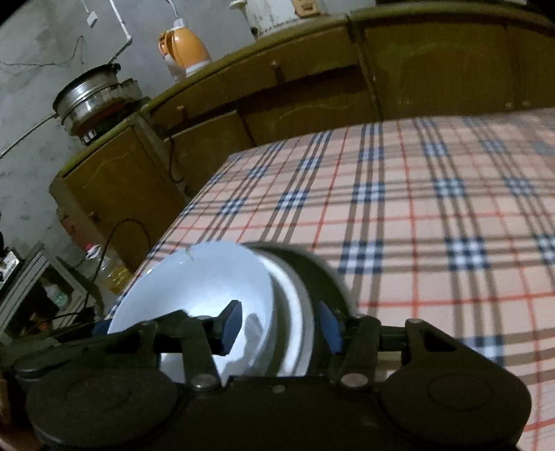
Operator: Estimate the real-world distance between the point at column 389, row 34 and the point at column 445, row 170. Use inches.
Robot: 15.5 in
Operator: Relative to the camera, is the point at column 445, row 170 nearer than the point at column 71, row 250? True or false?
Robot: true
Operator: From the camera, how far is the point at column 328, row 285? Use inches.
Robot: 7.3 in
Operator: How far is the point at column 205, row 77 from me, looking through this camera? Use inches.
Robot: 24.3 in
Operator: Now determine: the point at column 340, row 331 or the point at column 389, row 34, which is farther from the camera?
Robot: the point at column 389, row 34
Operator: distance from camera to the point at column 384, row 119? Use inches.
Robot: 21.6 in
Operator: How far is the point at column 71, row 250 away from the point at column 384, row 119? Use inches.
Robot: 76.1 in
